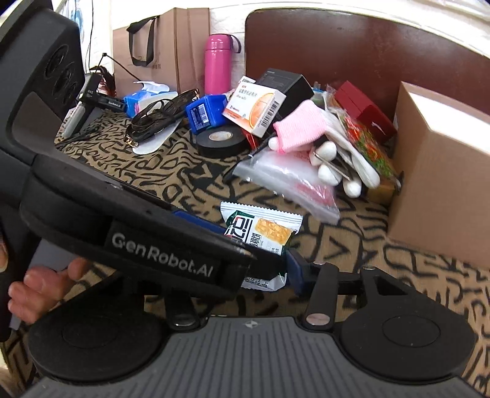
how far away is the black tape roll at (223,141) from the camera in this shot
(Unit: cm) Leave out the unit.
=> 32.5
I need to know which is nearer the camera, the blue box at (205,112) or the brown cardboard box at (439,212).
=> brown cardboard box
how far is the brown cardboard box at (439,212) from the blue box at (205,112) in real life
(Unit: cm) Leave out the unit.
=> 34.7
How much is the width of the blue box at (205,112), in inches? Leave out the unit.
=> 2.6
